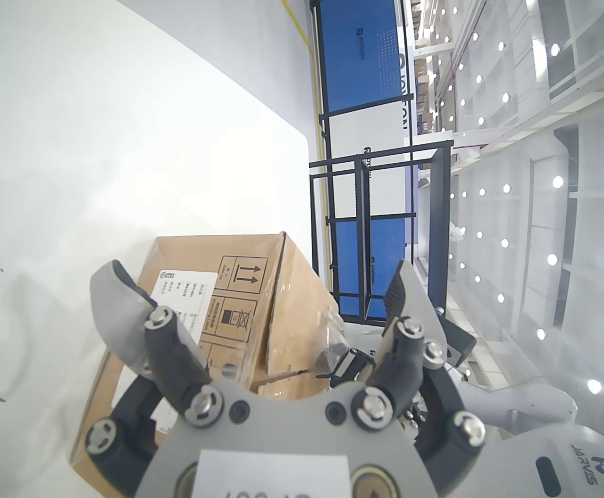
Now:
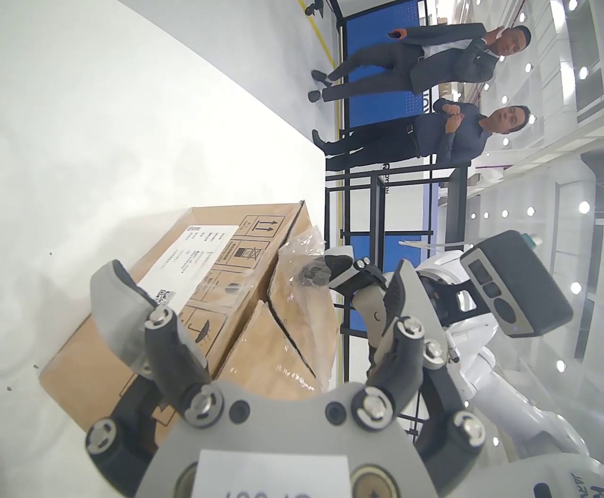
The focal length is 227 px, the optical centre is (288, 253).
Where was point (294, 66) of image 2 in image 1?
[268, 49]
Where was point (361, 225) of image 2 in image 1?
[346, 211]
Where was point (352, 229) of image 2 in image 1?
[337, 215]
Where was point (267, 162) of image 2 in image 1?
[248, 148]
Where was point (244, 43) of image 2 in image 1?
[214, 25]
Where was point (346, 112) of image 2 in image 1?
[324, 95]
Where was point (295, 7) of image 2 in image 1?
out of view
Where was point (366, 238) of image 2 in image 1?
[352, 223]
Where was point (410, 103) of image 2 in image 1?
[385, 85]
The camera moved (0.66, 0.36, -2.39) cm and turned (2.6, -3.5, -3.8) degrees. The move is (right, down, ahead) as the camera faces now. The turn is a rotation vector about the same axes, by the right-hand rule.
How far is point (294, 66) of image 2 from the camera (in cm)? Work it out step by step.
Match in image 1: (268, 49)
Lens distortion: too large to triangulate
Depth ≈ 191.1 cm
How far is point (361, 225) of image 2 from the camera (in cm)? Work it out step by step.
Match in image 1: (346, 211)
Lens distortion: small
Corrected for the turn = (346, 211) rotated by (-2.6, 3.5, 3.8) degrees = (363, 225)
Shift in x = 363 - 361 = 2 px, too small to triangulate
Depth ≈ 314.1 cm
